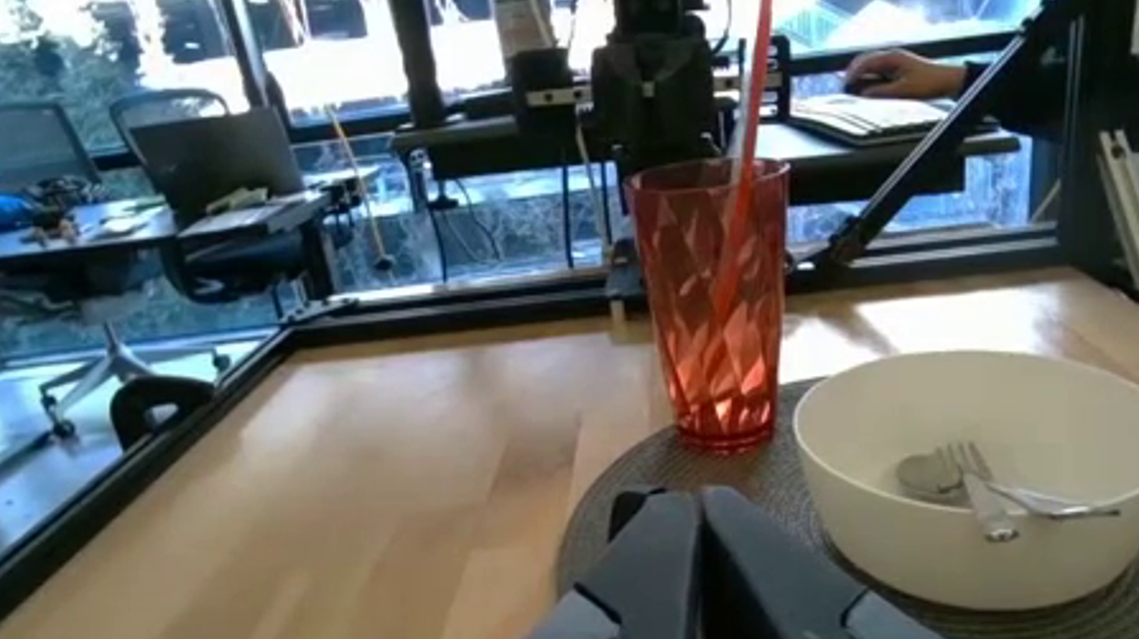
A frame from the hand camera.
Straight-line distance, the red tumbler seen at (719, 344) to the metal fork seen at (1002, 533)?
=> Around 20.2 cm
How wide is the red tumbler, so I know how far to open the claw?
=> Around 7.3 cm
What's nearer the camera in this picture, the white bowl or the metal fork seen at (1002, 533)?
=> The metal fork
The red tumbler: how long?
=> Around 16.8 cm
